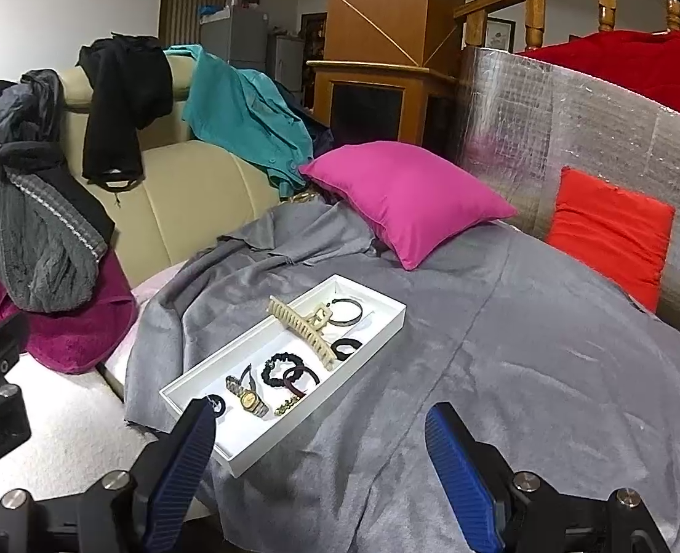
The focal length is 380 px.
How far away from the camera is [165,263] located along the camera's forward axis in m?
0.677

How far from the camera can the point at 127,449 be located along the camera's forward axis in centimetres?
36.8

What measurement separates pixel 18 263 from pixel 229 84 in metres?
0.689

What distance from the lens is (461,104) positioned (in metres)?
1.156

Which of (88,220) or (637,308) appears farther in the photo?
(637,308)

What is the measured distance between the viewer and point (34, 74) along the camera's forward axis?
537 millimetres

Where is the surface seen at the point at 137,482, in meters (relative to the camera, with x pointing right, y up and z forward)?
(-0.050, -0.050, 0.073)

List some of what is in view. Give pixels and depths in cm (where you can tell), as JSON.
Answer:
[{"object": "black beaded bracelet", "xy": [276, 366]}, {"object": "gold-faced watch", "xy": [248, 397], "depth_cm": 42.7}, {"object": "black hoop", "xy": [346, 311]}, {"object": "long white tray", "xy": [218, 369], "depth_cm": 45.5}, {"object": "pink cushion", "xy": [402, 197], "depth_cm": 75.3}, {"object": "red cushion", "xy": [605, 234], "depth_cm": 88.2}]

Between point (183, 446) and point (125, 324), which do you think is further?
point (125, 324)

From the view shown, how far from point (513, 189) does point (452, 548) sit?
114.4cm

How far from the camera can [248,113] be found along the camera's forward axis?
93.7 centimetres

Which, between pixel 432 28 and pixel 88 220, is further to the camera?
pixel 432 28

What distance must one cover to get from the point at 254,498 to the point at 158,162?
2.183 ft

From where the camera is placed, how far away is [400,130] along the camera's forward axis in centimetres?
112.2

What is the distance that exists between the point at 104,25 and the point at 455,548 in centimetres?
467.9

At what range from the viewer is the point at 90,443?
349mm

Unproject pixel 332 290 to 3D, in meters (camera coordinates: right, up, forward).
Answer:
(-0.012, -0.022, 0.612)

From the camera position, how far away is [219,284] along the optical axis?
2.087 feet
